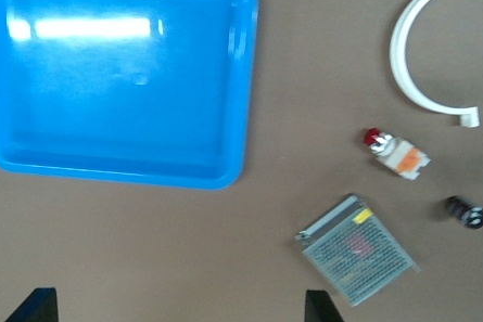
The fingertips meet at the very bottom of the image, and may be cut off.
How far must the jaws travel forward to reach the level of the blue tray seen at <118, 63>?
38.8cm.
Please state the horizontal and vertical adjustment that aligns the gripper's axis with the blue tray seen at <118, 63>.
Left 10.4cm, up 14.5cm.
